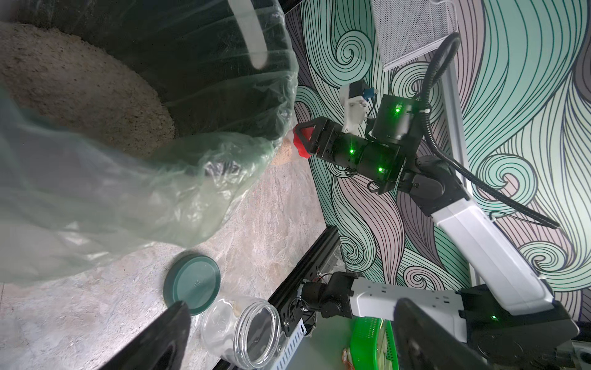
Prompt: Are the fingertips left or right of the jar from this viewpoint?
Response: right

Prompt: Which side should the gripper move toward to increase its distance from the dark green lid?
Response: right

